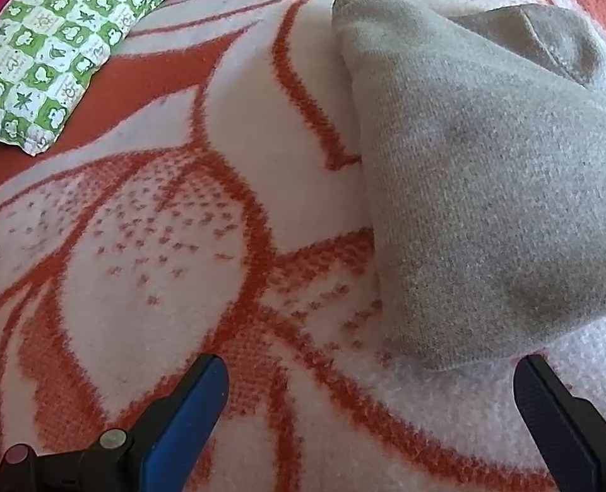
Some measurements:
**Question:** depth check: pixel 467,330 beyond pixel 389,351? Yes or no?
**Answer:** no

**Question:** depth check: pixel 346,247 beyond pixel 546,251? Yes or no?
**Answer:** yes

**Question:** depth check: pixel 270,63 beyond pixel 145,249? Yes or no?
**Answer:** yes

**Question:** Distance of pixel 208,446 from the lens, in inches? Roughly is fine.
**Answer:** 6

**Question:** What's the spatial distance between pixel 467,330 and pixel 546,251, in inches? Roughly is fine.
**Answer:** 2

